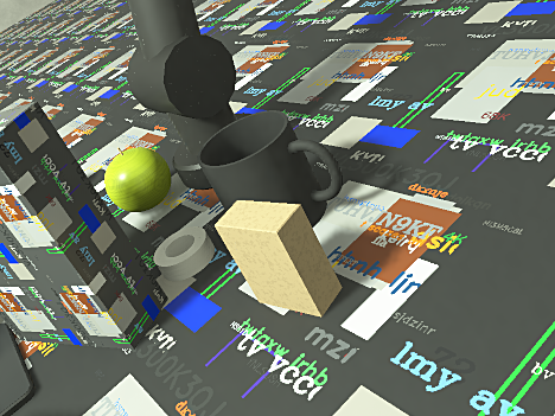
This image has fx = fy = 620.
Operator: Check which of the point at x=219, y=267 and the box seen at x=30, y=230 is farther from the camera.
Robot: point at x=219, y=267
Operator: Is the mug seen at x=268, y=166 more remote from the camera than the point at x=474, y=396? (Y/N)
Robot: Y
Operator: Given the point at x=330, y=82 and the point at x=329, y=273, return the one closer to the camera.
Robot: point at x=329, y=273
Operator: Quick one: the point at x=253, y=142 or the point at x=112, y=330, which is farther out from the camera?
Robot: point at x=253, y=142
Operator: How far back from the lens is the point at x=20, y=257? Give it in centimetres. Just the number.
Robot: 50.5
